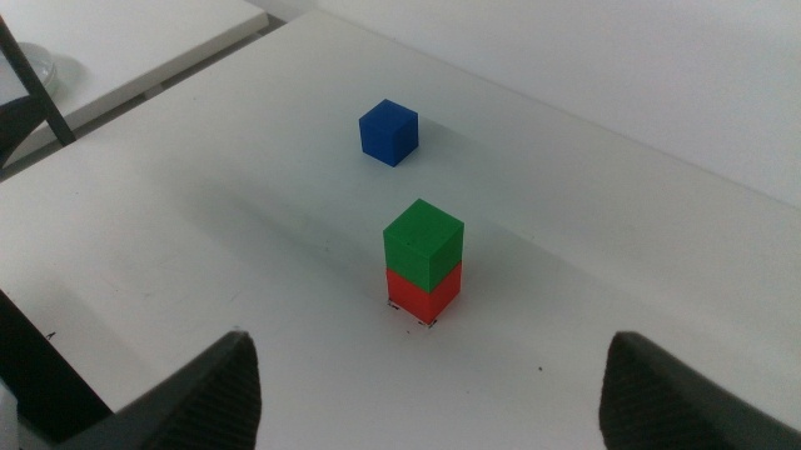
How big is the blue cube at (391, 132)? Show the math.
Physical span ≈ 7.6 cm
Edges: (360, 117), (416, 145)
Apparent span = √((416 − 360)² + (145 − 117)²) = 63 px
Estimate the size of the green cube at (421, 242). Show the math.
Physical span ≈ 6.9 cm
Edges: (392, 223), (456, 265)
Apparent span = √((456 − 392)² + (265 − 223)²) = 77 px
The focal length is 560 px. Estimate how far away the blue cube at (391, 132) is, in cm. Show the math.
Distance = focal length × physical span / apparent span = 560 × 7.6 / 63 = 67.6 cm
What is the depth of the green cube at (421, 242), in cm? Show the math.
Distance = focal length × physical span / apparent span = 560 × 6.9 / 77 = 50.2 cm
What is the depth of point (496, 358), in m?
0.498
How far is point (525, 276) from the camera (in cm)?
55.8
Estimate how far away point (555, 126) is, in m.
0.722
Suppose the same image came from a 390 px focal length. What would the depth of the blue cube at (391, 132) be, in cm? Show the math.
Distance = focal length × physical span / apparent span = 390 × 7.6 / 63 = 47.0 cm
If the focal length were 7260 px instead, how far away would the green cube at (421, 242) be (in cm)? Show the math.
Distance = focal length × physical span / apparent span = 7260 × 6.9 / 77 = 650.6 cm
